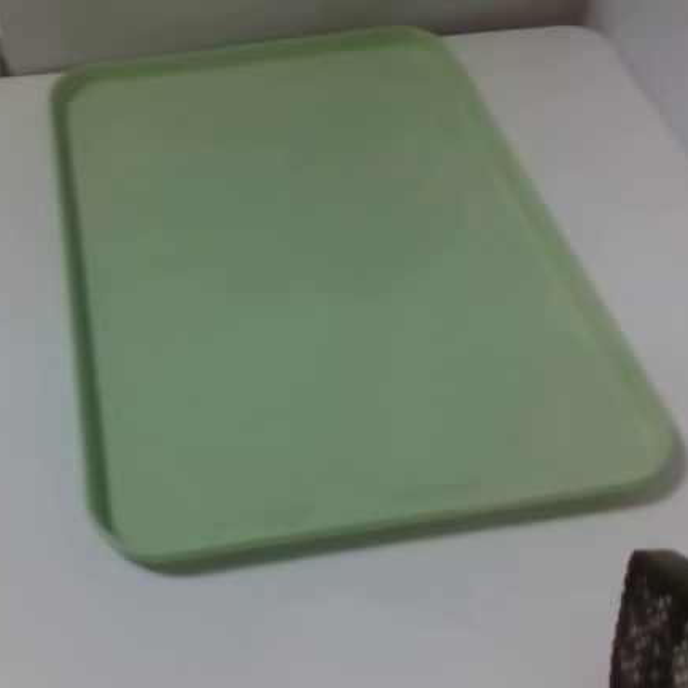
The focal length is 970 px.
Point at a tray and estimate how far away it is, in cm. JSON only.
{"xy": [340, 271], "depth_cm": 50.3}
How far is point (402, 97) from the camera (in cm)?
58.7
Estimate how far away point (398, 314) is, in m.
0.484
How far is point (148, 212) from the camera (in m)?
0.538
